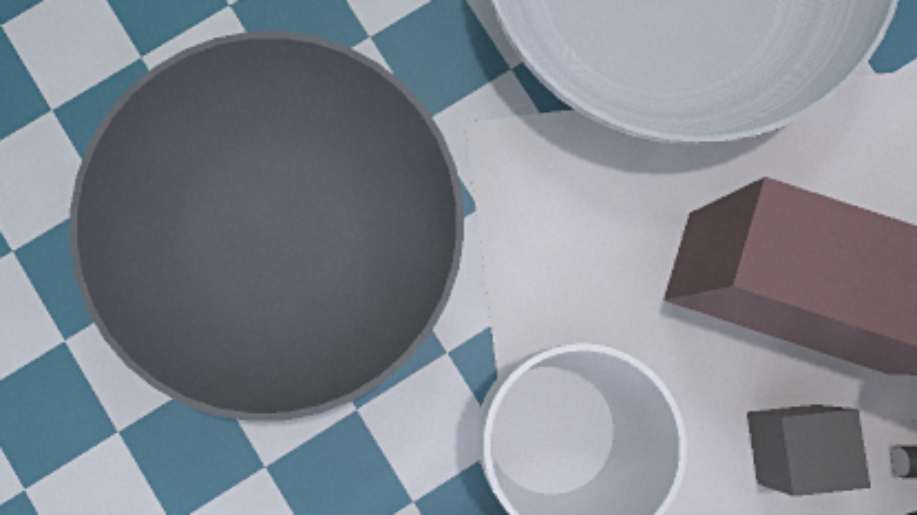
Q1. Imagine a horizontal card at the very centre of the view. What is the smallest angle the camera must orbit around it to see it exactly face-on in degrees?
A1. 9°

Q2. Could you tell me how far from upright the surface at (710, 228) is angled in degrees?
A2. 0°

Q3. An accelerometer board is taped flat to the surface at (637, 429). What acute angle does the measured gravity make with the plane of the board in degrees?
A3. 8°

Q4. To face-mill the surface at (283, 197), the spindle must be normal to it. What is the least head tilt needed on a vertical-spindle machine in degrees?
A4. 0°

